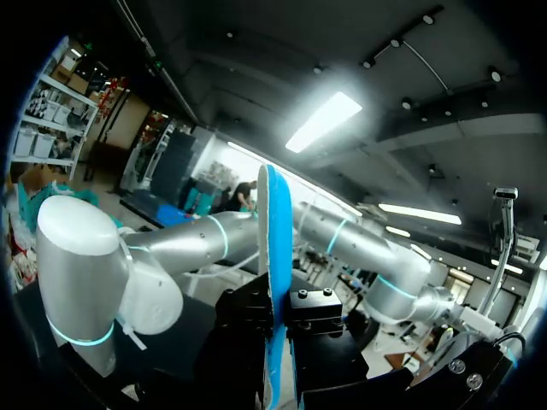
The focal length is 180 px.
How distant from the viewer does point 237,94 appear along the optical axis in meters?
3.17

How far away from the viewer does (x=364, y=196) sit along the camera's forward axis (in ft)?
16.20

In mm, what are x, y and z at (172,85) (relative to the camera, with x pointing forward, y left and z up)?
(2562, 2159, 2530)

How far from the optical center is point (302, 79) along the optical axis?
217.8 cm

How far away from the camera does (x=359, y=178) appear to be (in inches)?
165.31

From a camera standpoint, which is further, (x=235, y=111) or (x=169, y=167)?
(x=235, y=111)

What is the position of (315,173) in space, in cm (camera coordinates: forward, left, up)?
(475.3, -101.9, 97.0)

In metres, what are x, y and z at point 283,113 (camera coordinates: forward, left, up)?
(3.190, -0.104, 1.893)

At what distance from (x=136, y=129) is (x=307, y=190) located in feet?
16.20

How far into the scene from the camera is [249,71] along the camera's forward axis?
7.640 ft

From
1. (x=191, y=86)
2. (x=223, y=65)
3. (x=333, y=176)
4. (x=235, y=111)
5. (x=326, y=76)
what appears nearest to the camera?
(x=326, y=76)

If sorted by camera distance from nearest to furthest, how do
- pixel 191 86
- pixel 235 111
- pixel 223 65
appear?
pixel 223 65 → pixel 191 86 → pixel 235 111

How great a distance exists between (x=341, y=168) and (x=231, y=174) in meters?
2.82

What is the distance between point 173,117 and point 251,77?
265.7cm

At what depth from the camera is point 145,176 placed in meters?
3.68

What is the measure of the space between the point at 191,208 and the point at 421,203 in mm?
4581

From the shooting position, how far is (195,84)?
3.04 meters

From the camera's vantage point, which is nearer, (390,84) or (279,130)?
(390,84)

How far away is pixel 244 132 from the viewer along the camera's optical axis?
4.44 meters

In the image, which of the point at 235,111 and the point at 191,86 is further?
the point at 235,111

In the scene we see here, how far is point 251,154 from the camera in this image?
4541 mm

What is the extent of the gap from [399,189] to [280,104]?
312.1cm

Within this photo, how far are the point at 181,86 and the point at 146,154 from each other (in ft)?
6.33
